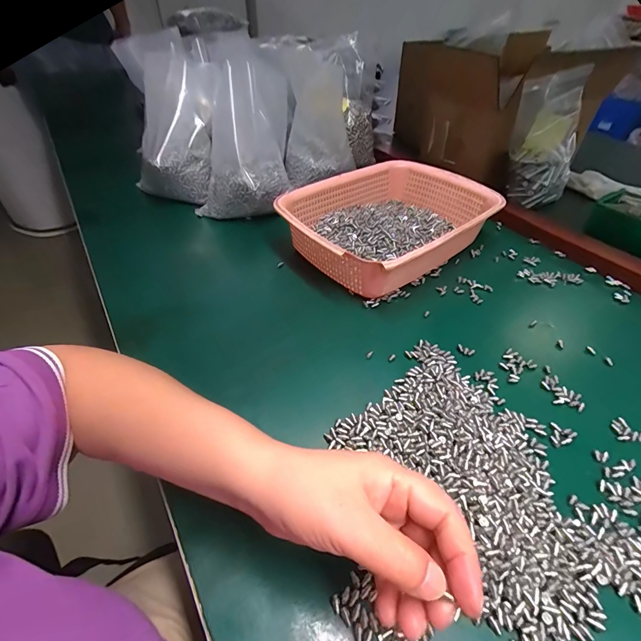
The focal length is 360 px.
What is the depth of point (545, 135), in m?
0.557
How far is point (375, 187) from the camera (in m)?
0.483
